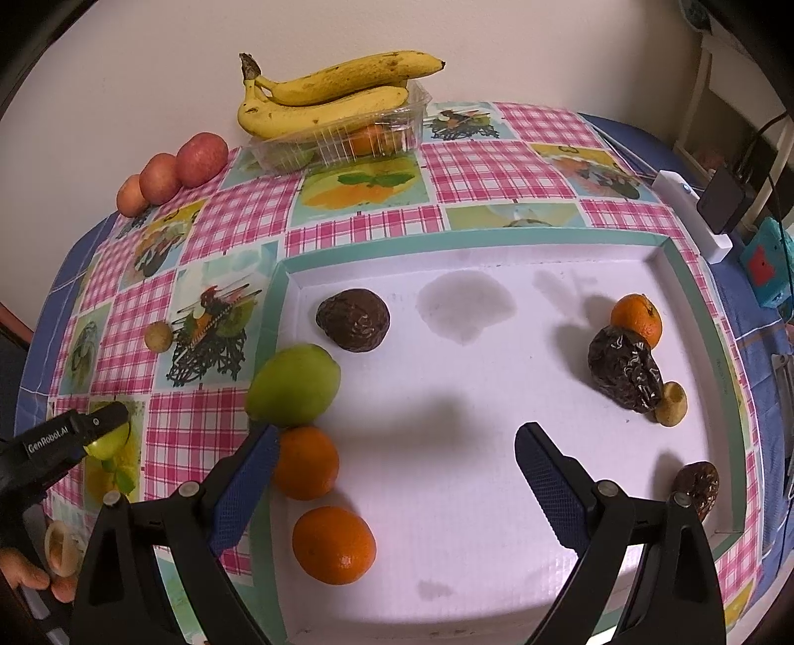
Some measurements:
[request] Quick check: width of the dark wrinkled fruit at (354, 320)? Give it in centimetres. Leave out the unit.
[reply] 3.5
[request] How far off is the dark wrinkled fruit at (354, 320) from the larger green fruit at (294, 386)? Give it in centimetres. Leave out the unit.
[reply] 4.3
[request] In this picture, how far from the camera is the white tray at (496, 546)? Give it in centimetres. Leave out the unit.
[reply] 11.5
